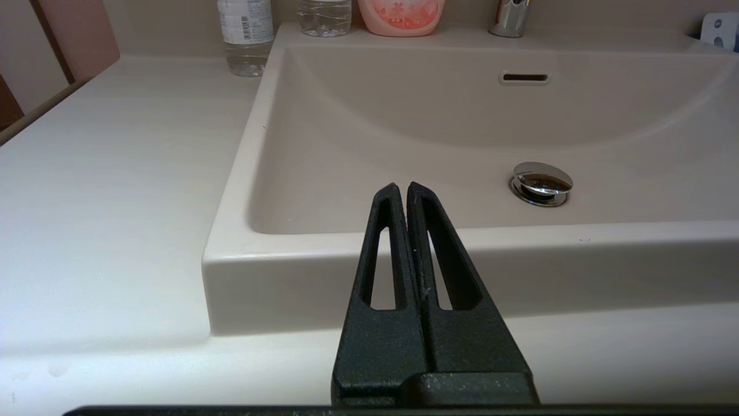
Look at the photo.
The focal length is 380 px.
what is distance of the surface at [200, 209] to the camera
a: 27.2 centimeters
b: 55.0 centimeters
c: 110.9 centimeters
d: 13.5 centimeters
a
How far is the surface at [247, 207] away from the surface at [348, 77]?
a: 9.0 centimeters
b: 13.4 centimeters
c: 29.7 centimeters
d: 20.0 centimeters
c
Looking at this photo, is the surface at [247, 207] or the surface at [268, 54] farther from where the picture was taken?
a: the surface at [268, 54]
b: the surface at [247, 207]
a
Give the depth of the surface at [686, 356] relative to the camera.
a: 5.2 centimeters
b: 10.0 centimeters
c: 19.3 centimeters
c
